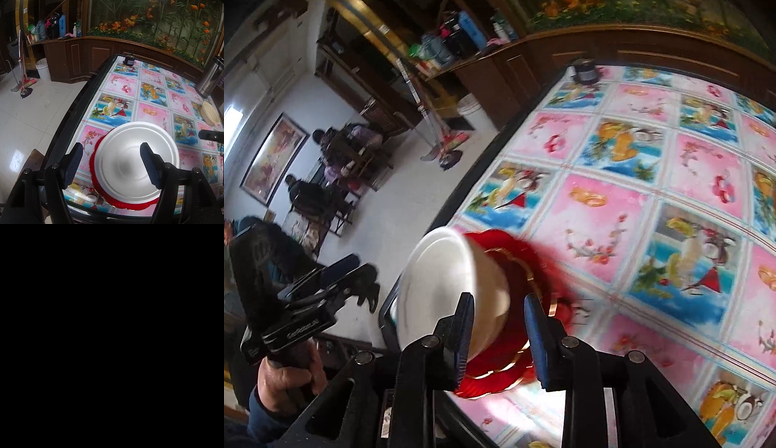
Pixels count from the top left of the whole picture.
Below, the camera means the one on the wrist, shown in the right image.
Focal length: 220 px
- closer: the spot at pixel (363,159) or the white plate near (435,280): The white plate near (435,280).
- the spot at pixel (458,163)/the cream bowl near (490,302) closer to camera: The cream bowl near (490,302).
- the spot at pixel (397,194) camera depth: 2.3 metres.
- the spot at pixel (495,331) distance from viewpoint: 0.2 metres.
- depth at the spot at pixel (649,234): 0.2 metres.
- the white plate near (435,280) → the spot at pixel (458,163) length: 1.8 metres.
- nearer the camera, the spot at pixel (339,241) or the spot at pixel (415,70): The spot at pixel (415,70).
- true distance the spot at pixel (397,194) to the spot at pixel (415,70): 1.3 metres.
